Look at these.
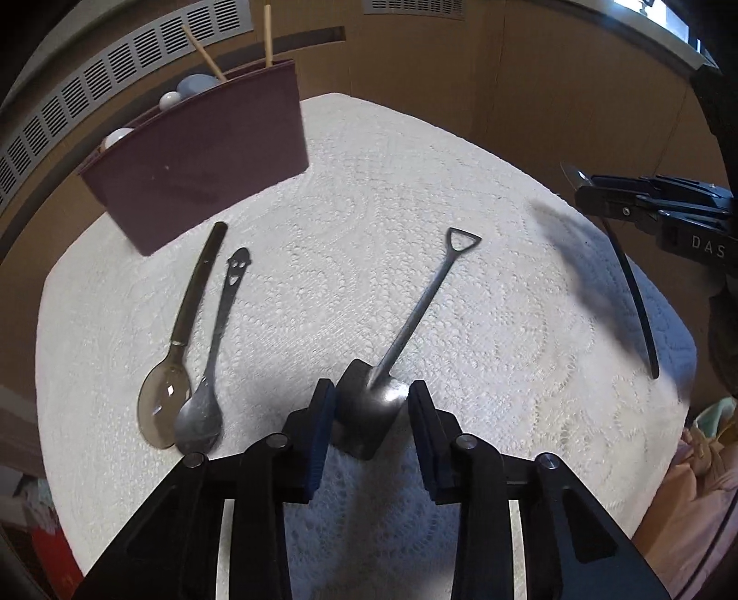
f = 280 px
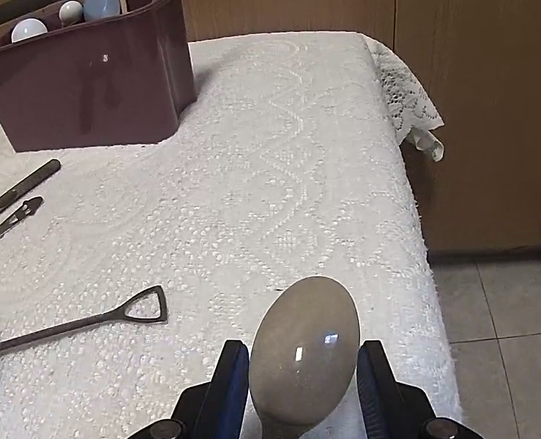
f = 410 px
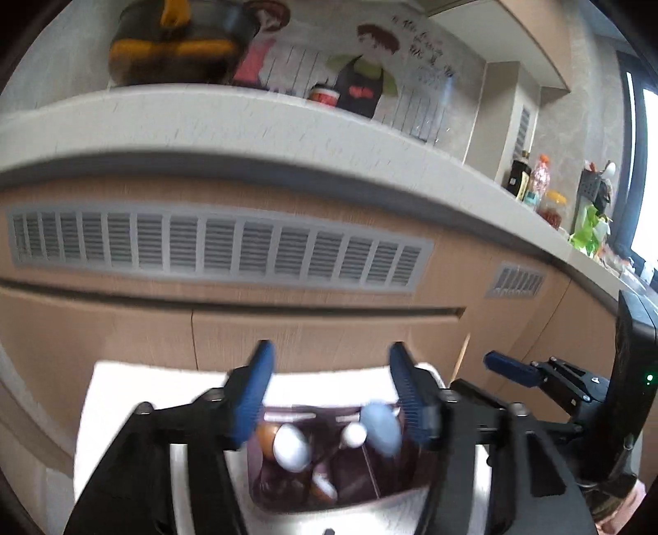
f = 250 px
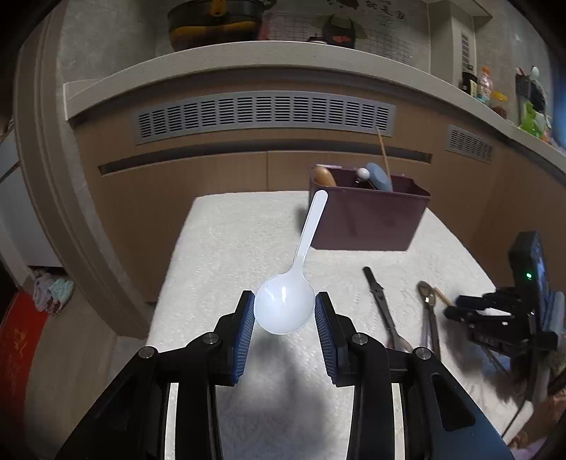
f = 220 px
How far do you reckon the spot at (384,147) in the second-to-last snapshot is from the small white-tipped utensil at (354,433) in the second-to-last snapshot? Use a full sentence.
The small white-tipped utensil at (354,433) in the second-to-last snapshot lies at a distance from the spot at (384,147) in the second-to-last snapshot of about 25.1cm.
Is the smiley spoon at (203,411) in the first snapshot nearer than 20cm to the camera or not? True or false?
true
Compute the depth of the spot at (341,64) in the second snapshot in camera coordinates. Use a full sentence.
The z-distance from the camera to the spot at (341,64) in the second snapshot is 36.6cm.
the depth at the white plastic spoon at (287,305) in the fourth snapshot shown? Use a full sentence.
The range from the camera to the white plastic spoon at (287,305) in the fourth snapshot shown is 13.9cm.
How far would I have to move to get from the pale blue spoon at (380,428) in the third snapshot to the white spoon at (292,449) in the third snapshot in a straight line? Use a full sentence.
The white spoon at (292,449) in the third snapshot lies at a distance from the pale blue spoon at (380,428) in the third snapshot of about 7.7cm.
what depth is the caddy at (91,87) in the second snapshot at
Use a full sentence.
The caddy at (91,87) in the second snapshot has a depth from the camera of 27.4cm.
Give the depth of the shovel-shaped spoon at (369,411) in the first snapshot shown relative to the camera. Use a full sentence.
The camera sees the shovel-shaped spoon at (369,411) in the first snapshot shown at a depth of 12.6cm.
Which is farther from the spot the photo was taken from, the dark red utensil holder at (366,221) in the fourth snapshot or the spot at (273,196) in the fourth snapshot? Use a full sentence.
Of the pair the dark red utensil holder at (366,221) in the fourth snapshot and the spot at (273,196) in the fourth snapshot, the one farther out is the spot at (273,196) in the fourth snapshot.
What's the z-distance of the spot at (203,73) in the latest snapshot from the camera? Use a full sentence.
Along the camera's viewing axis, the spot at (203,73) in the latest snapshot is 31.1cm out.
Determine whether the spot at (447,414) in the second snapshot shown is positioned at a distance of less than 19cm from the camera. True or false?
true
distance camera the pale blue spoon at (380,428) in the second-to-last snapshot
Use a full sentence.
From the lens, the pale blue spoon at (380,428) in the second-to-last snapshot is about 18.8cm away.
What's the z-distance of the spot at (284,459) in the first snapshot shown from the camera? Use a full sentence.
Looking through the camera, the spot at (284,459) in the first snapshot shown is about 7.3cm away.
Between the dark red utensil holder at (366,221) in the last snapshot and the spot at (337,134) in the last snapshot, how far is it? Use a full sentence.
The direct distance between the spot at (337,134) in the last snapshot and the dark red utensil holder at (366,221) in the last snapshot works out to 24.0cm.
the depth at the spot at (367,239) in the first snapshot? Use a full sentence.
Seen from the camera, the spot at (367,239) in the first snapshot lies at a depth of 18.3cm.
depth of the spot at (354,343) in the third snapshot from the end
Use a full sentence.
The spot at (354,343) in the third snapshot from the end lies at roughly 13.4cm from the camera.
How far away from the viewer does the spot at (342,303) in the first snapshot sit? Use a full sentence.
From the lens, the spot at (342,303) in the first snapshot is about 15.9cm away.
